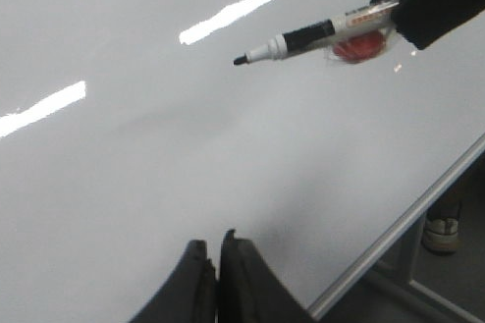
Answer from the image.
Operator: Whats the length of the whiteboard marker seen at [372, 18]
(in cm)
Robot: 9.1
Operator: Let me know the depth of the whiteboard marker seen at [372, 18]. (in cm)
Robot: 26.4
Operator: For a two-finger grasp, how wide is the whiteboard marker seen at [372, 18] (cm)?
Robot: 1.3
